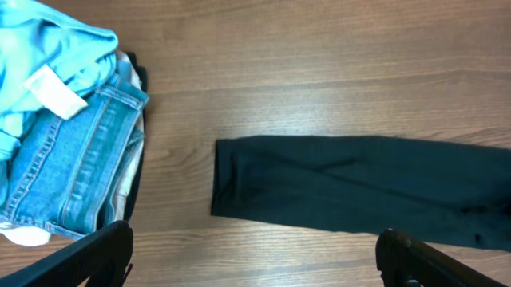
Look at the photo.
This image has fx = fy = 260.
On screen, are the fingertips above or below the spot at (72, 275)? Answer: above
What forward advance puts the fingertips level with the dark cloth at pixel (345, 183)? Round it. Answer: approximately 27 cm
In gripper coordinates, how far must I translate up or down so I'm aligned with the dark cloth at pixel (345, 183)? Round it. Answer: 16 cm down
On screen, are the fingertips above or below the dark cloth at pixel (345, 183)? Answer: below
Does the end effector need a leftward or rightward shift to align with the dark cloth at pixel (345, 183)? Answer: right
